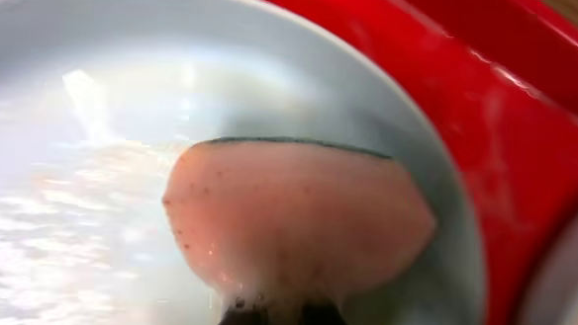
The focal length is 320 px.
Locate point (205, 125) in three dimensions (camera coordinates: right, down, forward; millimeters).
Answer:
(-24, -10, 91)

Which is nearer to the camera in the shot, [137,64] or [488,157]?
[137,64]

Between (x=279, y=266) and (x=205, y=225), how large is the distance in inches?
0.86

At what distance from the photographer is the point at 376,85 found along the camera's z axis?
0.323ft

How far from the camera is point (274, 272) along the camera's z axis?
0.237 ft

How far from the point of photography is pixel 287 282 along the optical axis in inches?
2.82

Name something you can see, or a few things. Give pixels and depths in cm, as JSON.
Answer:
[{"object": "pink sponge", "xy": [299, 219], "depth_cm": 7.7}]

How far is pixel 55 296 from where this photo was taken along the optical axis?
9.0 cm

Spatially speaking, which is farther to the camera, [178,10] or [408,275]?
[408,275]

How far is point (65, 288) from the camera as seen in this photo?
9.0cm

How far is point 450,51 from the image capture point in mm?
109

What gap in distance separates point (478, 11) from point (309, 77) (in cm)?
5.7

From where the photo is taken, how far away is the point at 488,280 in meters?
0.128

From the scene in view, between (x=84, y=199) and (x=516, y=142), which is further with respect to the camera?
(x=516, y=142)

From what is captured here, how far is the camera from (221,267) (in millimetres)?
76

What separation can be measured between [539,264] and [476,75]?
0.276 ft

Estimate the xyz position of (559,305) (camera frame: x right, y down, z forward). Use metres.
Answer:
(0.106, 0.056, 0.127)

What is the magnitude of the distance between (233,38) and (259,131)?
26mm
